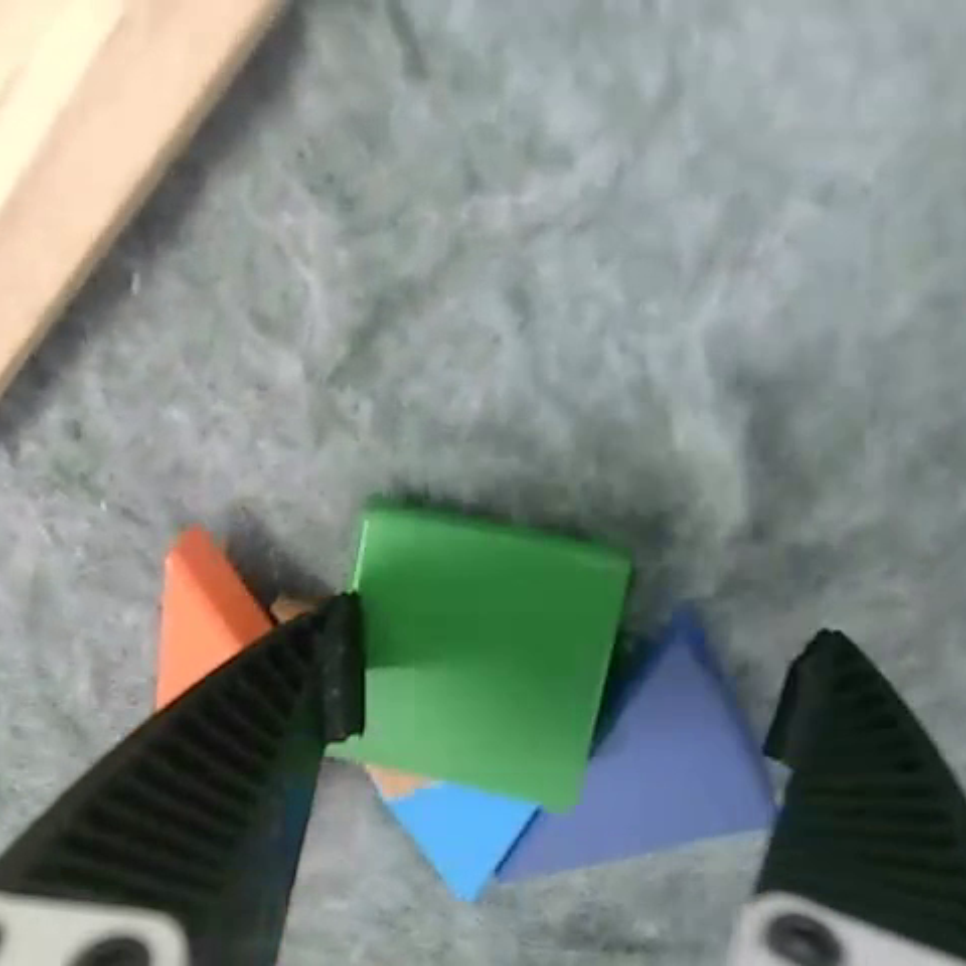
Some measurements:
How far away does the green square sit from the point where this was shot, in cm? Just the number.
12.3
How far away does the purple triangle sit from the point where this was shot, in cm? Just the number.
13.3
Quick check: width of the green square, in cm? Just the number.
3.3
